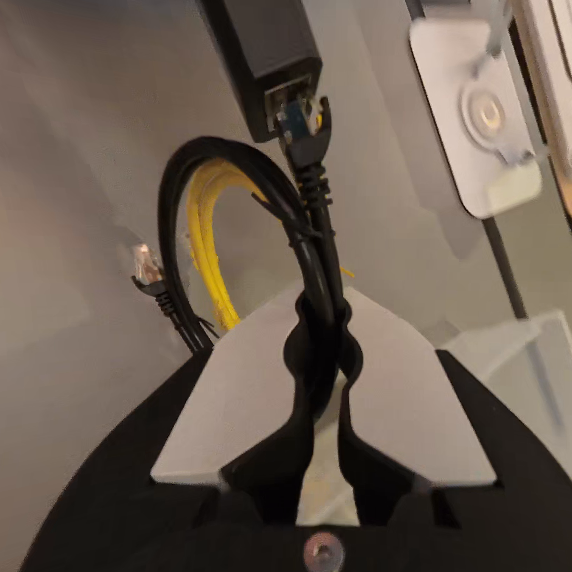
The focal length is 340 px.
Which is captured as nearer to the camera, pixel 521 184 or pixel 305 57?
pixel 305 57

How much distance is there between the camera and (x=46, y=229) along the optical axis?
23.8 cm

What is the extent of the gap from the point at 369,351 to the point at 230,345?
38 millimetres

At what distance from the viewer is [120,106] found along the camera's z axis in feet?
0.877

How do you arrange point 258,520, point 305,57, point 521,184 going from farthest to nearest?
point 521,184 > point 305,57 > point 258,520

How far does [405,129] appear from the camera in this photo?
366mm

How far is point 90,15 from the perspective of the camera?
27.1cm

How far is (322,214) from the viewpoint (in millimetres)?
99

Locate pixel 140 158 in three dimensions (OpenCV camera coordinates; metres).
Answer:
(-0.099, -0.088, 0.266)

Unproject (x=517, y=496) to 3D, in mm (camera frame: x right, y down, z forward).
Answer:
(41, 37, 52)

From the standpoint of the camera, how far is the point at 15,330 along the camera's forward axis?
0.731 ft

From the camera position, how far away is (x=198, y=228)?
16.3cm

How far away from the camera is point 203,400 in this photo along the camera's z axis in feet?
0.258

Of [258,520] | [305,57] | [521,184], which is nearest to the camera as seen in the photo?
[258,520]

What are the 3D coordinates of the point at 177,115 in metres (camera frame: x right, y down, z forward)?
(-0.078, -0.124, 0.281)

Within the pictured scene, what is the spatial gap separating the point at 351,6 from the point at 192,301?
0.334 meters

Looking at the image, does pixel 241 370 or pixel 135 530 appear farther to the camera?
pixel 241 370

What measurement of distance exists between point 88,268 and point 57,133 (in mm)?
88

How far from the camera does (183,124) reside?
281mm

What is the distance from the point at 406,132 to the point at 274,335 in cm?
34.7

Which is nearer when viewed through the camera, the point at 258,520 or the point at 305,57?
the point at 258,520

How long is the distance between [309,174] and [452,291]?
322mm

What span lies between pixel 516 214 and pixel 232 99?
0.364 m
